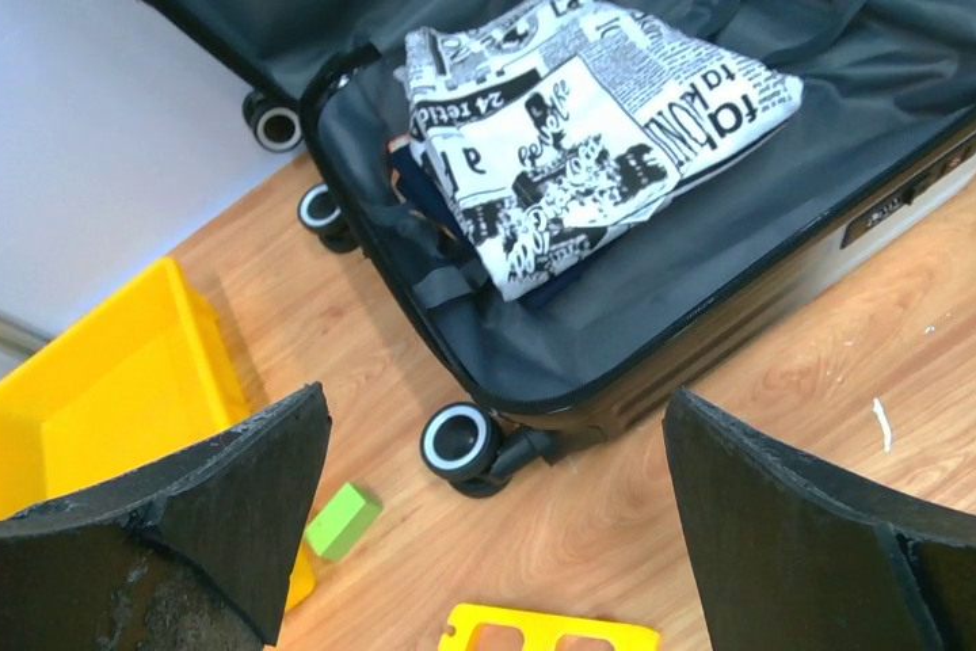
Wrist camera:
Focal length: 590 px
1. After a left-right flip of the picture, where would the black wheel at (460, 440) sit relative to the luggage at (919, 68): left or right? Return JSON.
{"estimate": "right"}
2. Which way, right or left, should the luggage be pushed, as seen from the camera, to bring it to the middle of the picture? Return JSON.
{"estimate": "left"}
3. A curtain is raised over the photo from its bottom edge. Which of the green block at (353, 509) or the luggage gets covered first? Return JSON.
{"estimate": "the green block"}
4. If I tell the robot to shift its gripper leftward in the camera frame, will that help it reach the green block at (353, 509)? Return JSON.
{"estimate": "yes"}
